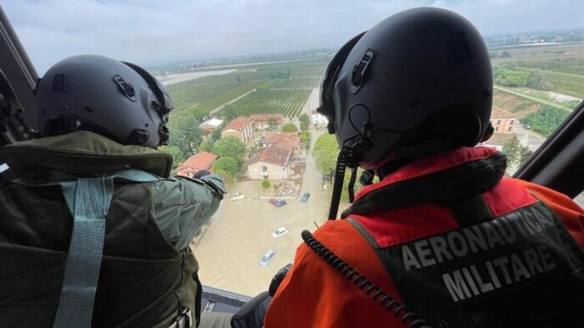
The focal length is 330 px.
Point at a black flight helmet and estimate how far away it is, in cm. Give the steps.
Position in the image: (409, 87)
Opposite edges: (329, 119), (487, 55)
Apparent span = √((487 - 329)² + (119 - 55)²) = 170 px
Physical span ≈ 27.0 cm
Depth = focal length × physical span / apparent span = 330 × 27.0 / 170 = 52.4 cm
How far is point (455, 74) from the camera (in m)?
0.499
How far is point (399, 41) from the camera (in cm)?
52.2
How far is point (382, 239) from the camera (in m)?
0.422
